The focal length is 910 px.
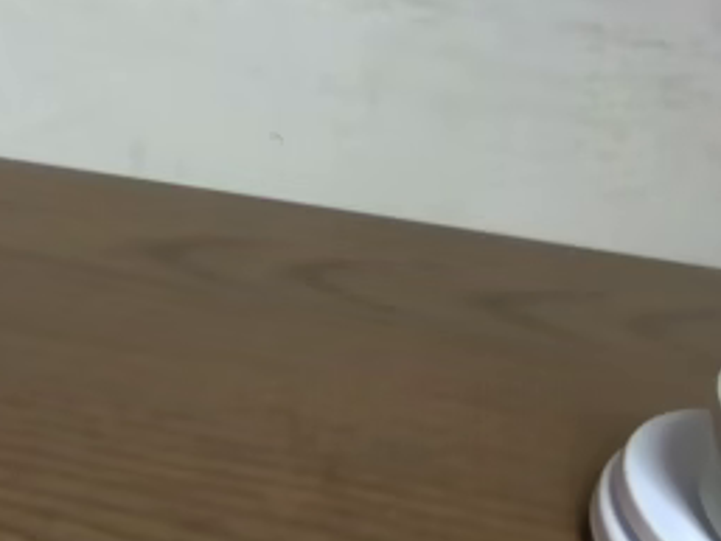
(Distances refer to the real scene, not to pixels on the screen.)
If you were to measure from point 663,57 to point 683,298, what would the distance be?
0.498 ft

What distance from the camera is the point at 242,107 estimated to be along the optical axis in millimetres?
594

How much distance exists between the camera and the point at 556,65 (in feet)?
1.984

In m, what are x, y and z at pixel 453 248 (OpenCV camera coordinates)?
(0.057, -0.013, 0.611)

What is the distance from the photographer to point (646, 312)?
23.07 inches

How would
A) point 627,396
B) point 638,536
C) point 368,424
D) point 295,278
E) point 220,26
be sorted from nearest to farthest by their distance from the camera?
point 638,536 < point 368,424 < point 627,396 < point 295,278 < point 220,26

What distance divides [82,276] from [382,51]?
9.46 inches

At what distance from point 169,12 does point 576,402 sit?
330 millimetres

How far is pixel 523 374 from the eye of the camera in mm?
486

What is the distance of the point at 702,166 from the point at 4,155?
0.464m

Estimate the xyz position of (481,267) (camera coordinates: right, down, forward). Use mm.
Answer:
(73, 0, 593)

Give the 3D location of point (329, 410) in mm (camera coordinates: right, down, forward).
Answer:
(-15, 65, 417)

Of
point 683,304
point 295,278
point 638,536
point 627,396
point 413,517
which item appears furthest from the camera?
point 683,304

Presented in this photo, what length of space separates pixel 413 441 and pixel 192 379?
10.4 centimetres

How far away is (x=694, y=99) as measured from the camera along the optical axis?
626 millimetres

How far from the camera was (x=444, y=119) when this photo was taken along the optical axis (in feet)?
2.009

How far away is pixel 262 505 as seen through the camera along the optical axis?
0.349 m

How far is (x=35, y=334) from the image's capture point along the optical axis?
0.414 meters

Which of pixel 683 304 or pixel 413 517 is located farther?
pixel 683 304

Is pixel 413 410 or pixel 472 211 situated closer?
pixel 413 410

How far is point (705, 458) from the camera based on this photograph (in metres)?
0.373

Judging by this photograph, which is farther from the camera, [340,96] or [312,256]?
[340,96]
